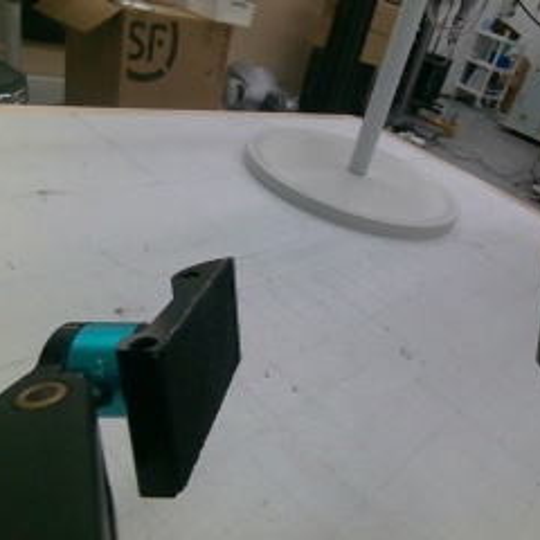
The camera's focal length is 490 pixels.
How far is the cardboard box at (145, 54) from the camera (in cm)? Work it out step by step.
True size ~ 55.9 cm
Edges: (66, 51), (226, 58)
Size in the image = sqrt((226 - 66)**2 + (58 - 51)**2) = 160 px
Distance from the camera = focal length * true size / size in the image = 490 * 55.9 / 160 = 171.2 cm
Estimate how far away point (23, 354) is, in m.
0.189
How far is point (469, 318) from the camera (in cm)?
32.1
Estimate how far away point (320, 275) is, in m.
0.308
